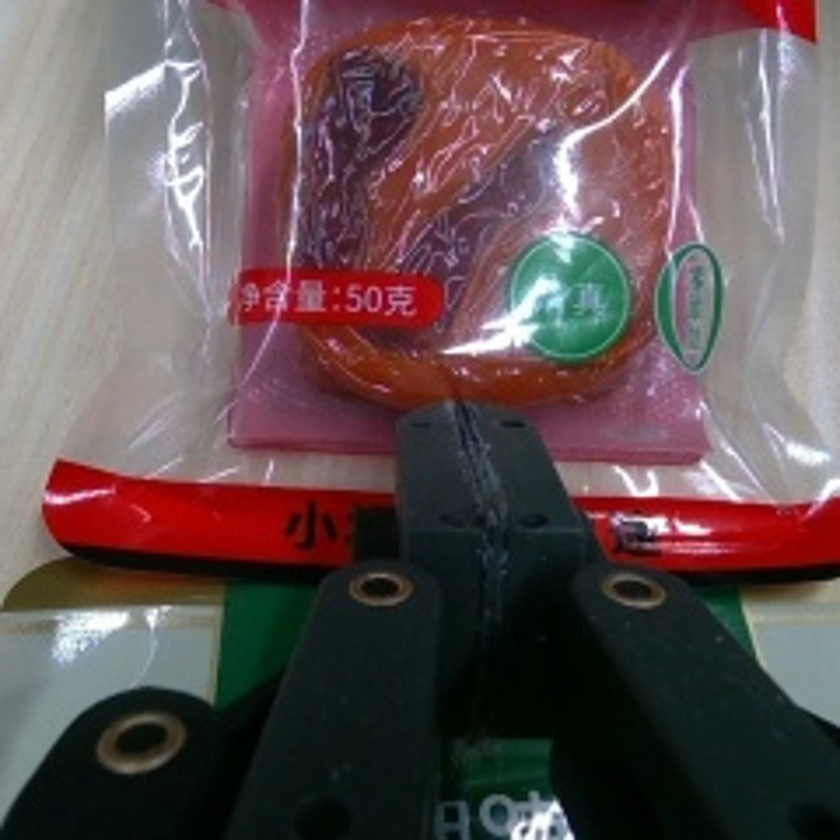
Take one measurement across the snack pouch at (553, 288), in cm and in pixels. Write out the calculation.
Physical size ≈ 11.9 cm
Edge pixels: (120, 288), (803, 288)
Size in pixels = 803 − 120 = 683 px
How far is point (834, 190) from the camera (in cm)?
14.5
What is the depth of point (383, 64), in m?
0.099
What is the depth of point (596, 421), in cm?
10.3
